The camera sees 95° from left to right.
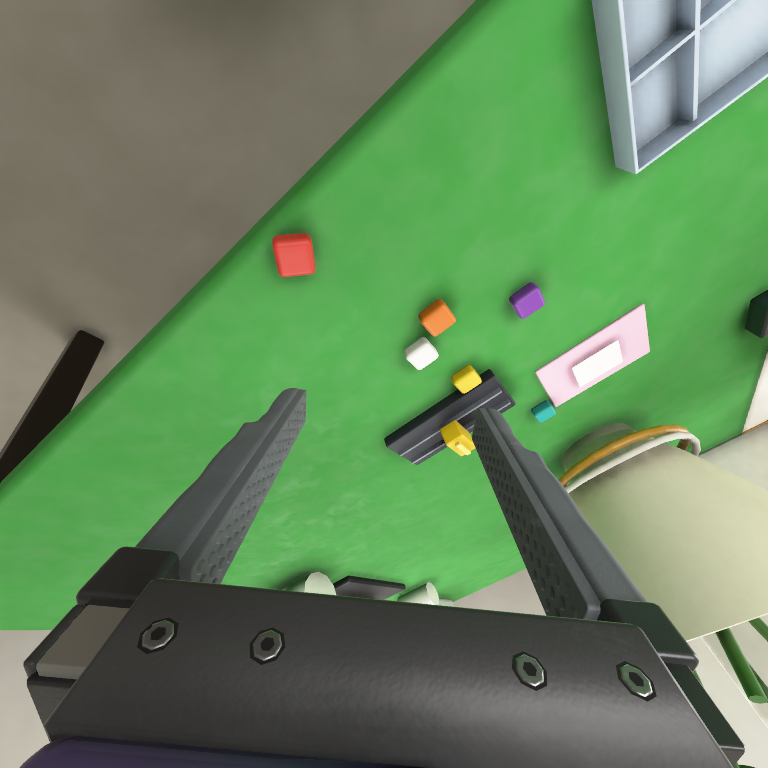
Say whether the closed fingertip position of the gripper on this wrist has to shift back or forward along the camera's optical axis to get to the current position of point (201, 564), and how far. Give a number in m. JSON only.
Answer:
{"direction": "back", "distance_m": 0.094}

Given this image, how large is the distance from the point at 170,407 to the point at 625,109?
0.500 metres

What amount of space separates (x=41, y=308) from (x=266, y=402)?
39.81 inches

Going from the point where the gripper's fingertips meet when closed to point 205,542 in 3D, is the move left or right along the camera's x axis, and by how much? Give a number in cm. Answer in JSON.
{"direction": "left", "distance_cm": 4.2}

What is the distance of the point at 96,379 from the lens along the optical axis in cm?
116.5

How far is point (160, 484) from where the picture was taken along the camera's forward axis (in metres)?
0.473

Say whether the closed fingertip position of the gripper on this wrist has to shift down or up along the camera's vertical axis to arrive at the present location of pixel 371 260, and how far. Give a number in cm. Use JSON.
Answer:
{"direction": "up", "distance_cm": 13.0}

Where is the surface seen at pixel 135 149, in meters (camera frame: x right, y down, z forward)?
(-0.563, -0.532, 0.791)

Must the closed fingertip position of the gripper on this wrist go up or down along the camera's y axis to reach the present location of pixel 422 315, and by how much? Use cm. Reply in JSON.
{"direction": "up", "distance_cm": 8.8}

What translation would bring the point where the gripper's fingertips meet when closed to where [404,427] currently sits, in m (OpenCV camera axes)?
(0.027, 0.049, 0.345)

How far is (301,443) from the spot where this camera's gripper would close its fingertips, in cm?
34.8

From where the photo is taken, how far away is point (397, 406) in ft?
1.589

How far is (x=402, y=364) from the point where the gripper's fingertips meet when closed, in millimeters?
266

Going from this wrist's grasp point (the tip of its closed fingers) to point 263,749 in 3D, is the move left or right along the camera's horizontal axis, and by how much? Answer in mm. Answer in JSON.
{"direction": "left", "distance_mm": 17}

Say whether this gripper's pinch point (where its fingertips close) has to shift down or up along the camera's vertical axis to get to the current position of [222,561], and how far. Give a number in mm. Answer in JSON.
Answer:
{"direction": "down", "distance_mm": 28}

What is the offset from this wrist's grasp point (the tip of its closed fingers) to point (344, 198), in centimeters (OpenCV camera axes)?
(-3.5, -16.5, 11.6)

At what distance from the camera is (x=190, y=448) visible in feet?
1.442

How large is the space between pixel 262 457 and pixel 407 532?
2.552 feet

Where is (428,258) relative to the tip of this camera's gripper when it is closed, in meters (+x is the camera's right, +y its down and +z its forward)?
(0.040, -0.137, 0.172)

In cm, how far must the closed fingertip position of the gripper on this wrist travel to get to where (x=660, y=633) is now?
11.8
